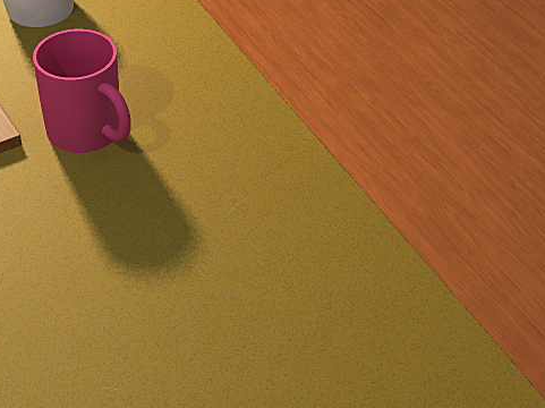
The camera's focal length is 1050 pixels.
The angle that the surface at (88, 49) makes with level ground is 90°.
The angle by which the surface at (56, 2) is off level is 84°.
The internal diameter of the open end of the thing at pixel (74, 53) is 0.07 m.
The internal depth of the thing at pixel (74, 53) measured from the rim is 0.08 m.
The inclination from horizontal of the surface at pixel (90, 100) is 89°.
